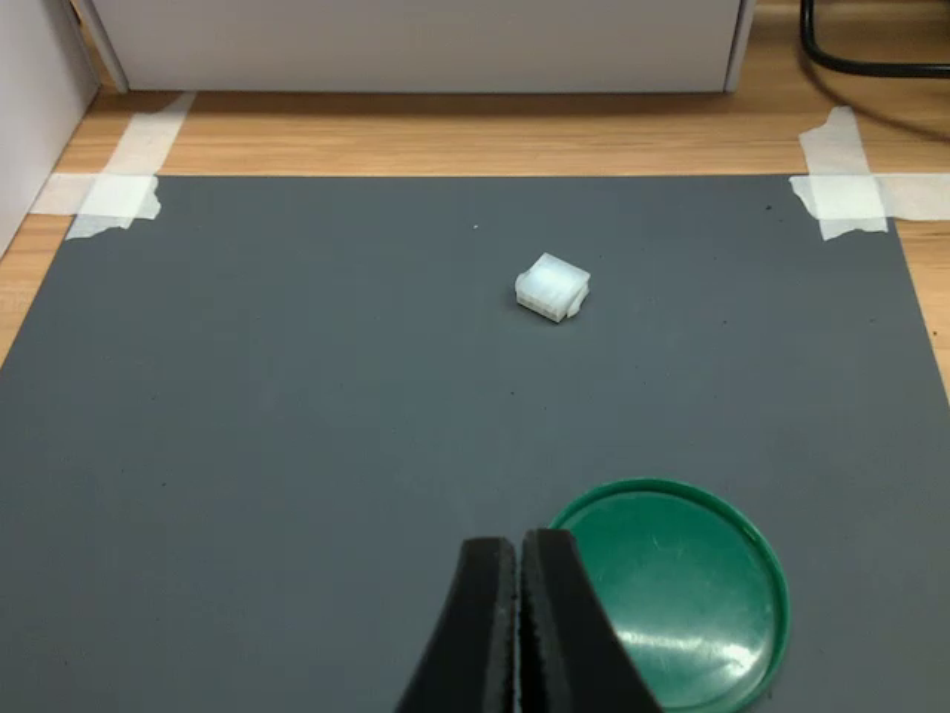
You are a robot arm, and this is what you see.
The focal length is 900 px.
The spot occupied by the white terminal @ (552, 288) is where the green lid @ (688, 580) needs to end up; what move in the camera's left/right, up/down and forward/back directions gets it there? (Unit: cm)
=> left: 4.0 / up: 10.7 / forward: 7.6
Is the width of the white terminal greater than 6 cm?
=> no
